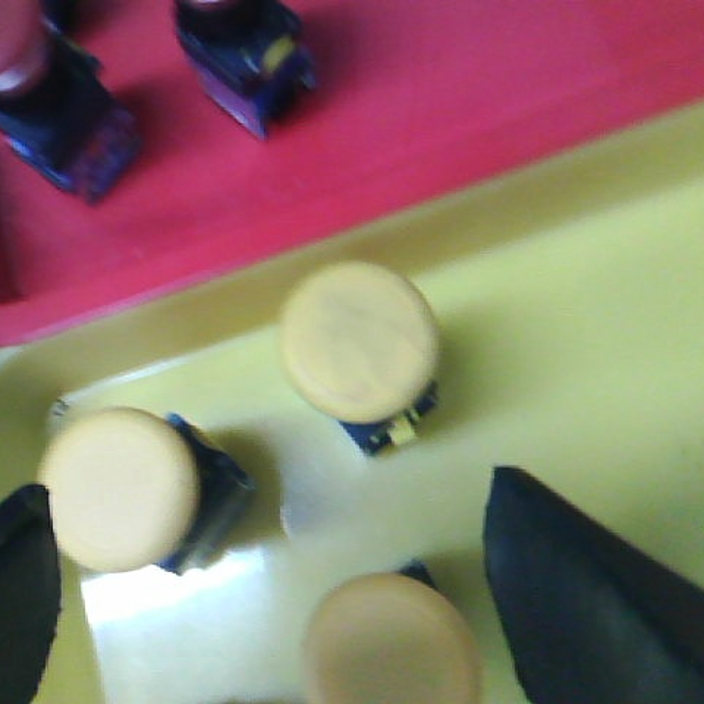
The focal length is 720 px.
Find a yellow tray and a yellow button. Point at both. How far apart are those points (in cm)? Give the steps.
Yellow tray: at (577, 275), depth ≈ 24.1 cm
Yellow button: at (116, 470), depth ≈ 16.9 cm
Gap across the image ≈ 14.7 cm
Depth gap = 24.1 - 16.9 = 7.2 cm
Total distance = sqrt(gap across the image^2 + depth gap^2) = sqrt(14.7^2 + 7.2^2) = 16.4 cm
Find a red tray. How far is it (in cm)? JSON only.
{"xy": [442, 94], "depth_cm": 26.1}
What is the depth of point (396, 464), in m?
0.235
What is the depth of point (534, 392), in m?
0.234
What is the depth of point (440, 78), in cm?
26.3
